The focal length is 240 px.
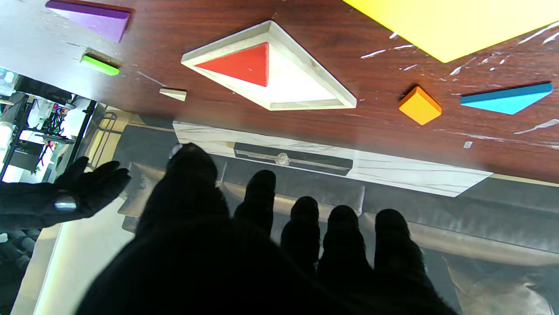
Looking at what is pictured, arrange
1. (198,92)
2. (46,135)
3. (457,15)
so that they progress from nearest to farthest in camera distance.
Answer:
(457,15) < (198,92) < (46,135)

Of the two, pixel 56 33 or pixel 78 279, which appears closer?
pixel 56 33

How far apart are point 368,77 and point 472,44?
9.9cm

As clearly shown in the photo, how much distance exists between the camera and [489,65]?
0.185 meters

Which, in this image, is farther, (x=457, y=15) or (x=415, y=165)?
(x=415, y=165)

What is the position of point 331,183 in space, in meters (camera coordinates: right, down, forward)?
(0.140, 0.080, 0.667)

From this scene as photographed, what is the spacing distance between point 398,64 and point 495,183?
1.783 ft

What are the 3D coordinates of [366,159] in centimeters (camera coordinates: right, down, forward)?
(21.9, 1.3, 61.4)

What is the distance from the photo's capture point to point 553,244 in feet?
1.630

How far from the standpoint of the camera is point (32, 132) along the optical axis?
6.417ft

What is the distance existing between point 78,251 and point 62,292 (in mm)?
138

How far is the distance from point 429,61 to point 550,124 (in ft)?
0.606

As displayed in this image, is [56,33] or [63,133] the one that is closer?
[56,33]

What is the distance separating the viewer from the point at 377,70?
226 millimetres

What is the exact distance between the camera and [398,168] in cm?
59.1

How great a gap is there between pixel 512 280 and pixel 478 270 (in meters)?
0.063

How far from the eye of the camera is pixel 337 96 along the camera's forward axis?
0.273 m

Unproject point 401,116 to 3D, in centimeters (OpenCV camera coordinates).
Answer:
(16.1, -5.1, 32.0)

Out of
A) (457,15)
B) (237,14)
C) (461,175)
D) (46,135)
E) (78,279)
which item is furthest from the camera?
(46,135)

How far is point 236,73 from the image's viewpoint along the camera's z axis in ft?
0.875

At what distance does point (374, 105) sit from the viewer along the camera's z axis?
0.308 metres

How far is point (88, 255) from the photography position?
0.768 meters

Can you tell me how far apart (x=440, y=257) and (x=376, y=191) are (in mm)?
204
